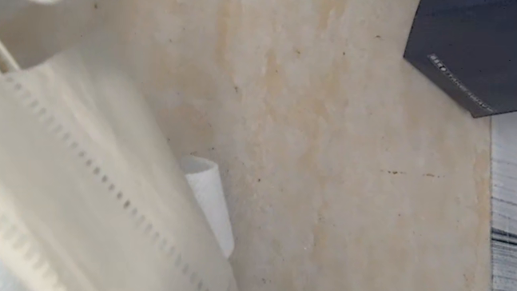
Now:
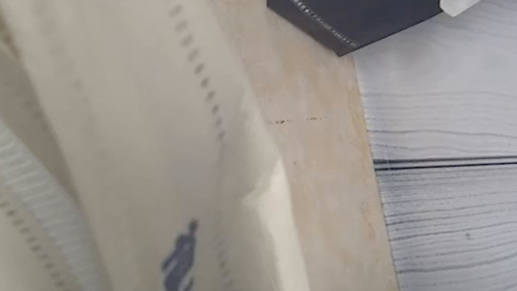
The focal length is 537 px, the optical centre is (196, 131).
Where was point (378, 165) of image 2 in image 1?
[495, 236]
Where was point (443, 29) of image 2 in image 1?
out of view
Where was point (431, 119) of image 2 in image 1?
out of view
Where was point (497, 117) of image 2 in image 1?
out of view
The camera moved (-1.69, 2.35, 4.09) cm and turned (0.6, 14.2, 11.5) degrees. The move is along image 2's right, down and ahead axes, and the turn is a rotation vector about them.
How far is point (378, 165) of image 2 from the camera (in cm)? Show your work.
Same point in image 1: (495, 236)
Lens distortion: small, but non-square pixels can throw off triangulation
Depth by eye ≈ 58.7 cm
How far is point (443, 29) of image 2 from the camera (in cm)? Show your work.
Same point in image 1: out of view, so can't triangulate
Depth by eye ≈ 54.4 cm
